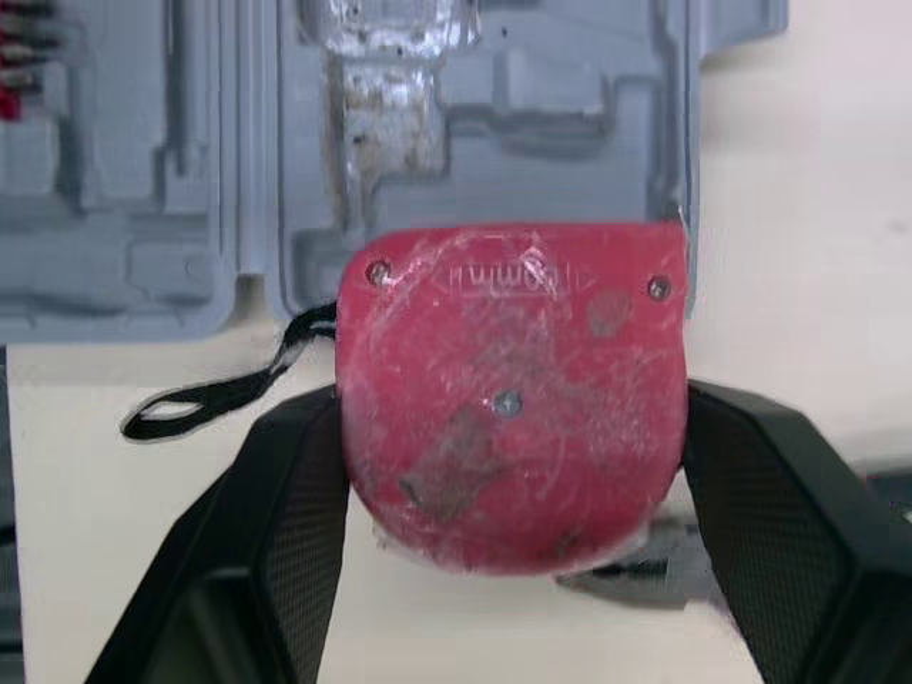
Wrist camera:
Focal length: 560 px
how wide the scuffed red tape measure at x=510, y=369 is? Approximately 55 millimetres.
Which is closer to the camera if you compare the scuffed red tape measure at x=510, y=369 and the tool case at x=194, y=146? The scuffed red tape measure is closest.
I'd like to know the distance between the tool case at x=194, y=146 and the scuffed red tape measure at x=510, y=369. ~122 millimetres
